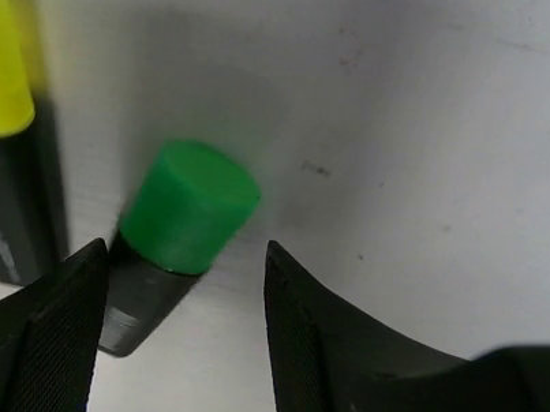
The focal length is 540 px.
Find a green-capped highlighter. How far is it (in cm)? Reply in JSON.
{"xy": [197, 195], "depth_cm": 12.2}
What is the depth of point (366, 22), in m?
0.10
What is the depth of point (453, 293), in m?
0.16
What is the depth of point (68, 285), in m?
0.11
